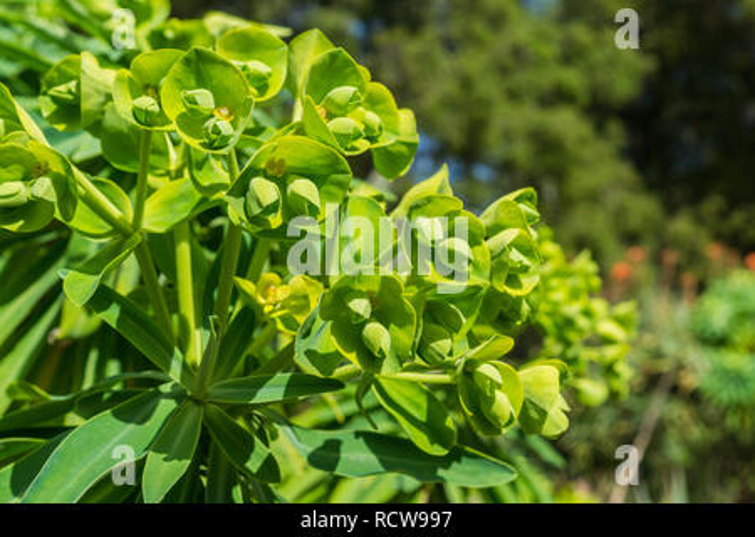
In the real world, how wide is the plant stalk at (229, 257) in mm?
3 mm
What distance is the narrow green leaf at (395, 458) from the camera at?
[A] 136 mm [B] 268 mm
[B]
